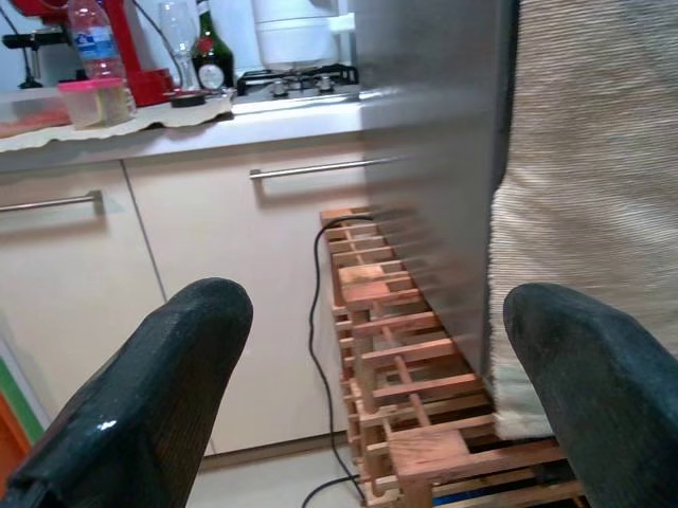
Depth reading at the spot at (249, 46) (metres)? Round it.
=> About 1.11 m
From this vantage point, how far off is the spot at (329, 129) (metres)? Round it.
=> About 0.67 m
Are the camera and the spot at (632, 389) separated by more than 0.16 m?
=> No
i need the depth for the spot at (21, 311)
Answer in metres. Round it.
=> About 0.75 m
Work out how far the spot at (280, 242) is from the camera's viewpoint. Answer in metres. Round it.
=> About 0.76 m
What's the camera depth reading for the spot at (127, 219) (metres)? Round it.
=> About 0.70 m
Could you estimate how far the spot at (220, 21) is from the camera (metres)? Round it.
=> About 1.07 m
